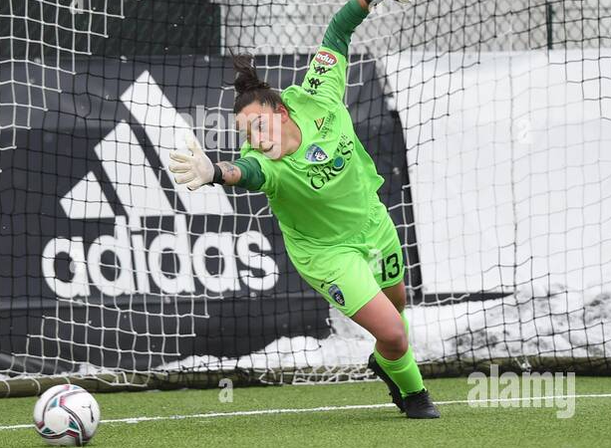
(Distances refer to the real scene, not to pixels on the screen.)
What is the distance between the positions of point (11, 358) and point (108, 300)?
761mm

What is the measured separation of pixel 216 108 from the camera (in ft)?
64.9

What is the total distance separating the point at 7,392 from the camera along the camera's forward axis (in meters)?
18.1

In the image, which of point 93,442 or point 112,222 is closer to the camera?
point 93,442

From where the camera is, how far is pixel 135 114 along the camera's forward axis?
63.3 ft

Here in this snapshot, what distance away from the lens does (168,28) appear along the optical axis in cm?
2313

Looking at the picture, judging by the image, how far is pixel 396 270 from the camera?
15.0m

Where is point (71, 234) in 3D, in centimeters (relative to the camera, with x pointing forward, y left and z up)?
(1883, 153, -7)

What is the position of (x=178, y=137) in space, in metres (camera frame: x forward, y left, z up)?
(19.48, 0.86, 0.58)

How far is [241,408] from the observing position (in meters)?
16.4

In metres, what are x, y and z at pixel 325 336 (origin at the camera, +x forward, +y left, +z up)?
(19.31, -0.13, -0.75)

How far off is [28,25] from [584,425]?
29.5 ft

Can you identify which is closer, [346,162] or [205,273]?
[346,162]

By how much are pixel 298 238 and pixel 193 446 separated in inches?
72.9

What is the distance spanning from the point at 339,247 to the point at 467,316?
16.4 ft

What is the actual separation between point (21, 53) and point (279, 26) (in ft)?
7.90

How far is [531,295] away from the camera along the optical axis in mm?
19386

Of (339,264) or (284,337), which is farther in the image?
(284,337)

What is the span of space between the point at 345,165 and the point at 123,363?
4799 mm

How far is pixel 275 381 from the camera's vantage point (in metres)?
18.7

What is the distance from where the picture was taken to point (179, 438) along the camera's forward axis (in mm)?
13804
